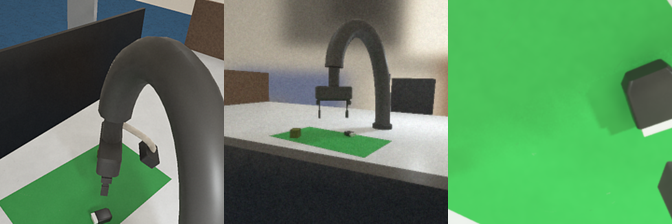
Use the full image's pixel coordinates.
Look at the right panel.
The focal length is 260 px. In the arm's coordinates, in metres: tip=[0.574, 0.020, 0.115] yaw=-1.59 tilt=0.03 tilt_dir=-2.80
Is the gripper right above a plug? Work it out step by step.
Plug: pixel (653, 97)
Going straight down, the gripper lands at: (546, 92)
Error right in the picture ≈ 0.061 m
Error up in the picture ≈ 0.006 m
Picture right, in the arm's axes = (cos(yaw), sin(yaw)) = (cos(-1.59), sin(-1.59)) = (-0.019, -1.000)
Picture up, in the arm's axes = (-sin(yaw), cos(yaw)) = (1.000, -0.019)
Move = error right × picture right + error up × picture up = 0.061 × (-0.019, -1.000) + 0.006 × (1.000, -0.019) = (0.005, -0.061) m
New position = tip + move = (0.574, 0.020) + (0.005, -0.061) = (0.579, -0.041) m
Distance to move = √(0.005² + (-0.061)²) = 0.061 m
Lined up (within 0.02 m)? 0.061 ≥ 0.02, so no
